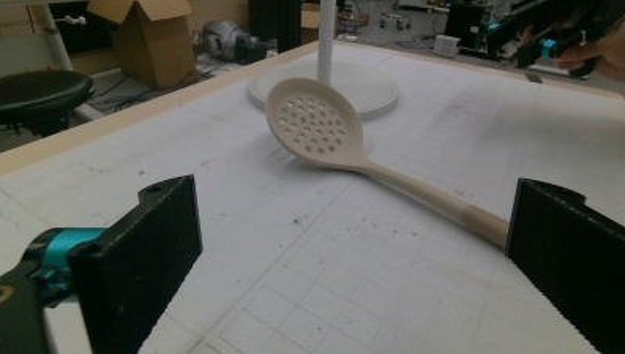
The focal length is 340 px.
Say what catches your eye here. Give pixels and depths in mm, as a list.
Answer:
- spoon (355, 147): 343 mm

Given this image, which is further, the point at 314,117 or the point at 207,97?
the point at 207,97

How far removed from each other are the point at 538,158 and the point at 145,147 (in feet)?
1.34

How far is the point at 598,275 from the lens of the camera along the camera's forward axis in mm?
67

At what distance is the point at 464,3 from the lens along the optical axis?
2.96 m

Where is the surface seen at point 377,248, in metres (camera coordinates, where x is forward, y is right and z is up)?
(0.241, 0.046, -0.051)

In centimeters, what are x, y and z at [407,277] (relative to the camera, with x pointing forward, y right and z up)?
(22.0, 6.2, -6.5)

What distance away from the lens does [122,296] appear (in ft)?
0.20

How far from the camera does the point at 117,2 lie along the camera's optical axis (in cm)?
177.4

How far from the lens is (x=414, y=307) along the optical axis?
201mm

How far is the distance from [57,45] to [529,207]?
82.66 inches

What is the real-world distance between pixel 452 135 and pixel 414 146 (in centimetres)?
6.1

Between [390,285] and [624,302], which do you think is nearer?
[624,302]

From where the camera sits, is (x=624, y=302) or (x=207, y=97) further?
(x=207, y=97)

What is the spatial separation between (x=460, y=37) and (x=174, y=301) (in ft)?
11.39

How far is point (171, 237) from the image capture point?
0.08 m

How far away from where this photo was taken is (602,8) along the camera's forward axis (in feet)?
1.06

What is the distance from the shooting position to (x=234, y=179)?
0.30 m
